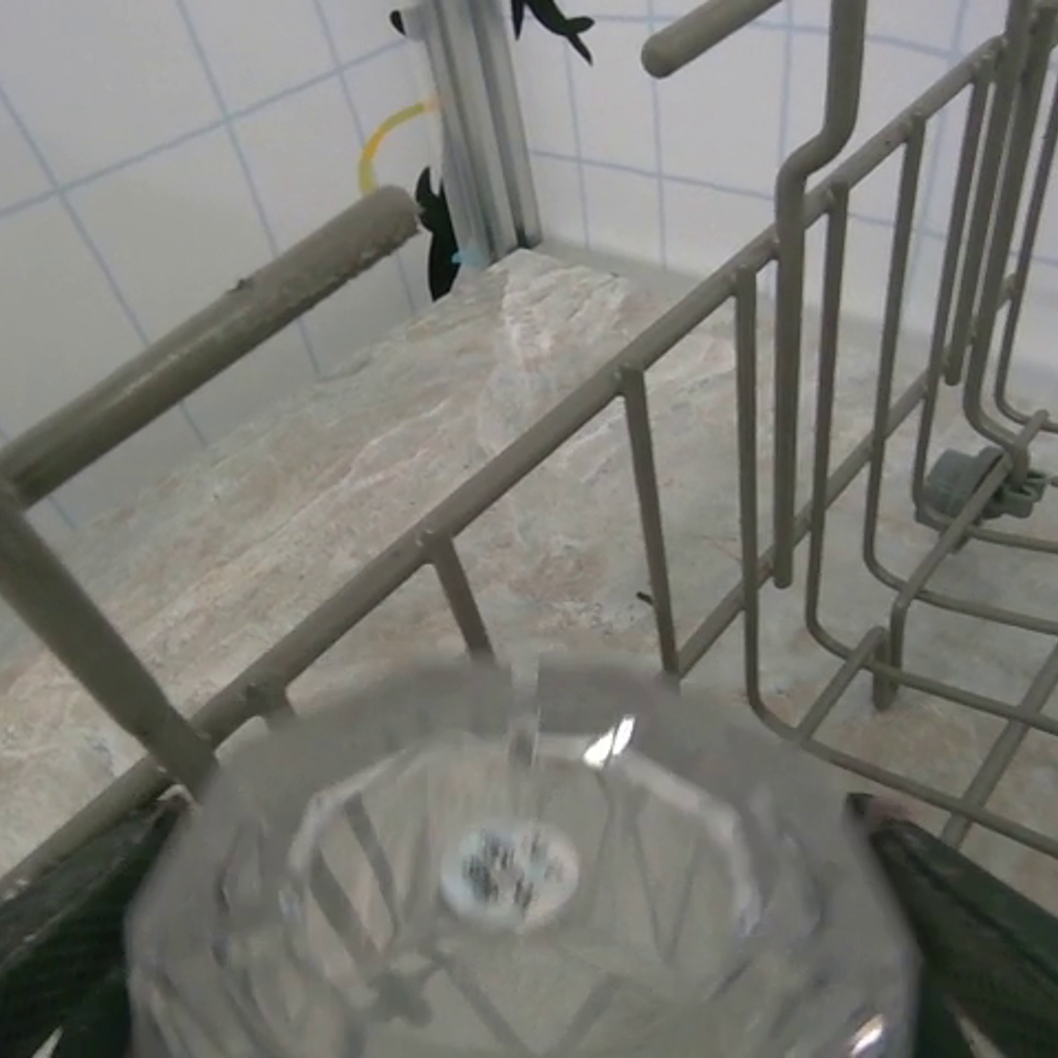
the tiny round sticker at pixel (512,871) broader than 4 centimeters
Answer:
No
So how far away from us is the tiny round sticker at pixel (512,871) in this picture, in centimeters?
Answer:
The tiny round sticker at pixel (512,871) appears at a camera distance of 10.2 centimeters.
